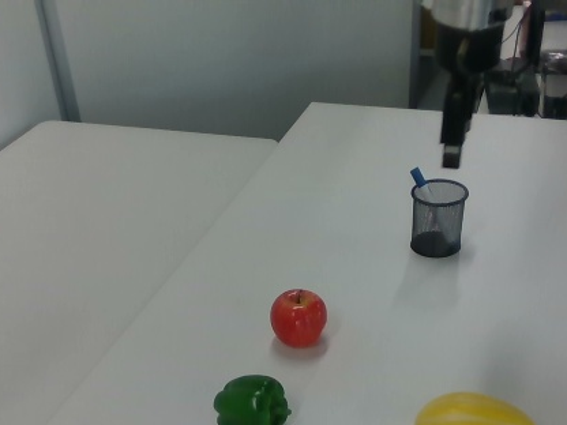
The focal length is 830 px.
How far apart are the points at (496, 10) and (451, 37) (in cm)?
5.5
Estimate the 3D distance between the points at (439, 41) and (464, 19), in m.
0.048
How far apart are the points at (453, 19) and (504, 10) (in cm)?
5.5
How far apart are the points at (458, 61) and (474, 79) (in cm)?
6.3
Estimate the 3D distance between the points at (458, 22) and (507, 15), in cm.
5.5
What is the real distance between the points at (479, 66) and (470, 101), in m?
0.047
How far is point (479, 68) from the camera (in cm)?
92.6
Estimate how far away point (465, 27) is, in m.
0.902
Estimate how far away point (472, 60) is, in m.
0.919
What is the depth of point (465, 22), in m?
0.885
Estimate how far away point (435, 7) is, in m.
0.905
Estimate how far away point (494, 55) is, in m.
0.924
